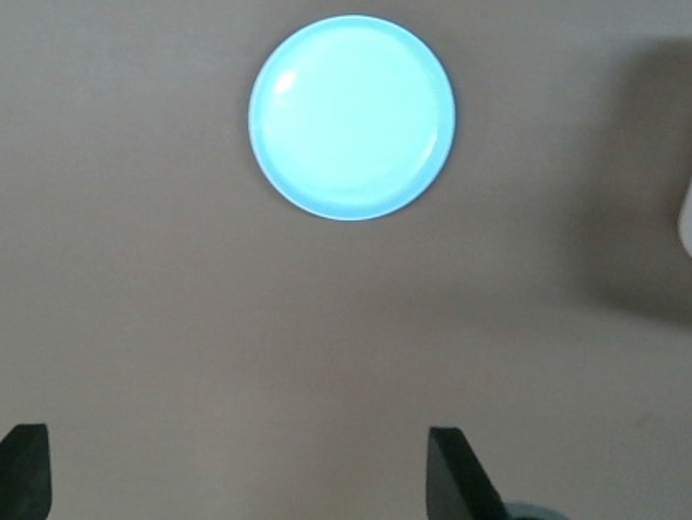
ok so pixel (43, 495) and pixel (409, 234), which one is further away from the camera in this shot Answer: Pixel (409, 234) is further.
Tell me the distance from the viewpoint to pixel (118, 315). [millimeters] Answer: 643 mm, roughly.
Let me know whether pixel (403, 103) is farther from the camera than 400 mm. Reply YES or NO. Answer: YES.
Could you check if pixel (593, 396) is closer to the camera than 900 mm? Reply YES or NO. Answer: YES.
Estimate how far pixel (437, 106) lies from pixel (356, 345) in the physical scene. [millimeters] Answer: Estimated: 245 mm.
